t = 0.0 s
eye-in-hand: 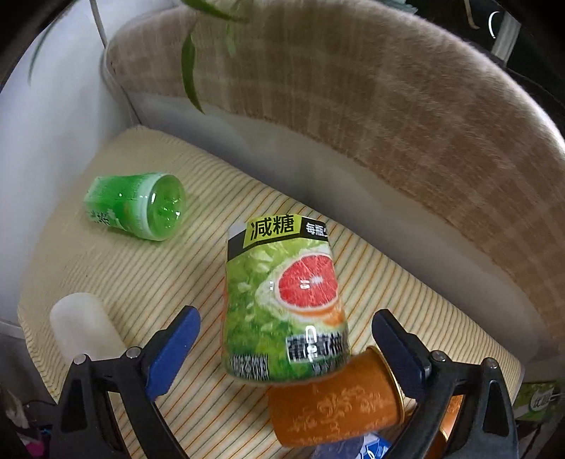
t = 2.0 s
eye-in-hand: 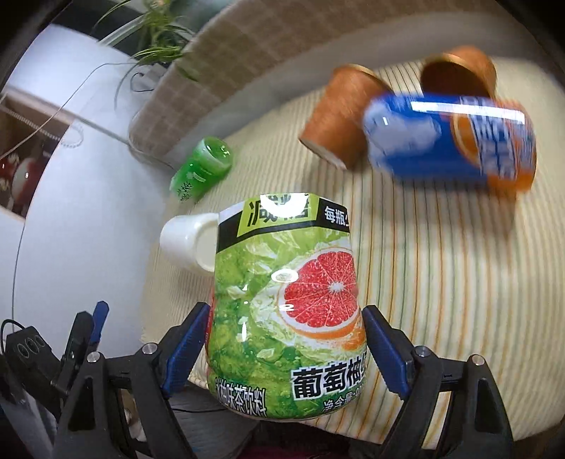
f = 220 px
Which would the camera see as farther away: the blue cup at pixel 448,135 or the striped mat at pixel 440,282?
striped mat

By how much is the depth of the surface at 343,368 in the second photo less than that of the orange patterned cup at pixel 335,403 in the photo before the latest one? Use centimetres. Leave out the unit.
2.7

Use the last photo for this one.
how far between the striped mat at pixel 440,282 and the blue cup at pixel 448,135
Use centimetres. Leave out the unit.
9.6

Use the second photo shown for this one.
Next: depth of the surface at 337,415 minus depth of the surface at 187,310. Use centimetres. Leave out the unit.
-16.5

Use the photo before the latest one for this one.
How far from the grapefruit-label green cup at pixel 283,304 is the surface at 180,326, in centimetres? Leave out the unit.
5.0

